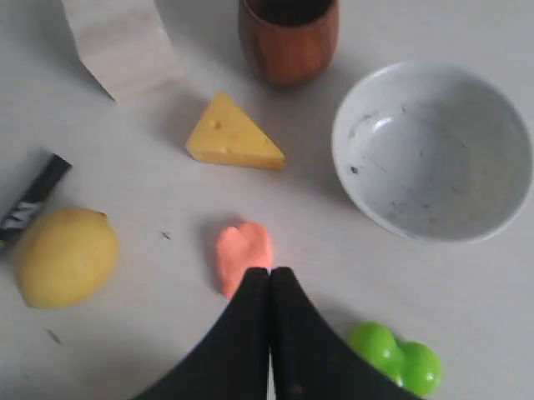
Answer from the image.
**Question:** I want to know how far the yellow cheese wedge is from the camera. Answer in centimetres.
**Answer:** ~30.4 cm.

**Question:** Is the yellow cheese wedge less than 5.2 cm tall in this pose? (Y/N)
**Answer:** Y.

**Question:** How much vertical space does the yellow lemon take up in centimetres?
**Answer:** ~5.9 cm.

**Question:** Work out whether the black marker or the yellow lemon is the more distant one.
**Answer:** The black marker.

